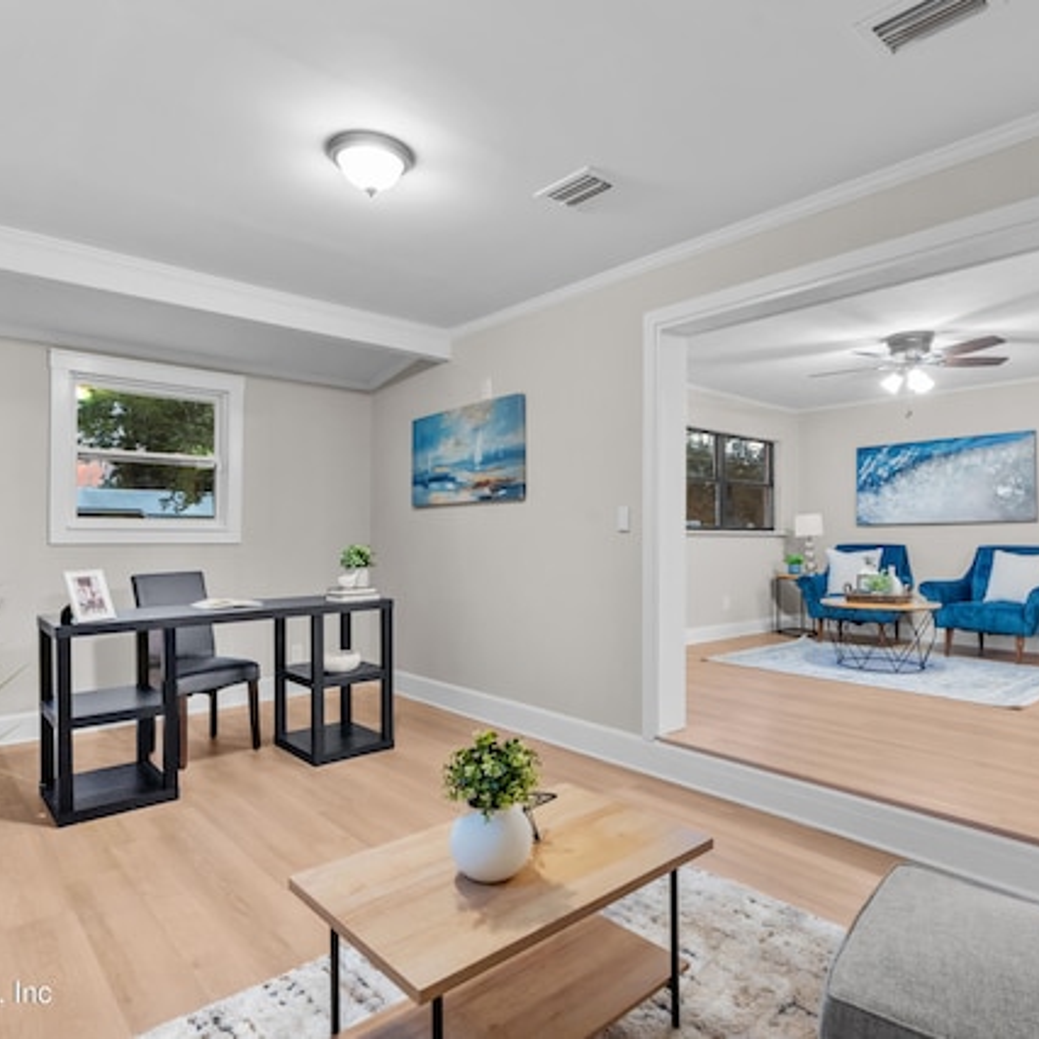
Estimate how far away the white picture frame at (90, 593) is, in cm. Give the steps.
Opposite edges: (85, 569), (94, 622)
Actual size ≈ 23.6 cm
Size in the image = √((94 - 85)² + (622 - 569)²) = 54 px
Focal length ≈ 720 px
Depth = focal length · actual size / size in the image = 720 · 23.6 / 54 = 314.7 cm
